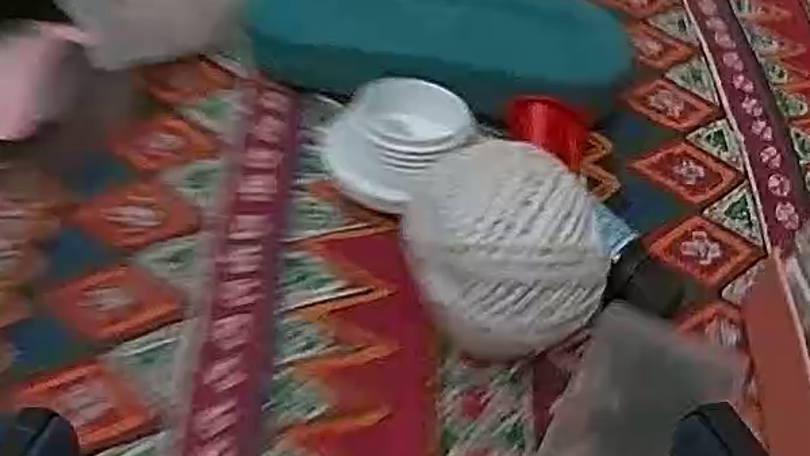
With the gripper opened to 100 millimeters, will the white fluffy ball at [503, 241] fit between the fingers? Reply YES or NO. YES.
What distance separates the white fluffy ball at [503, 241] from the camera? ~232 millimeters.
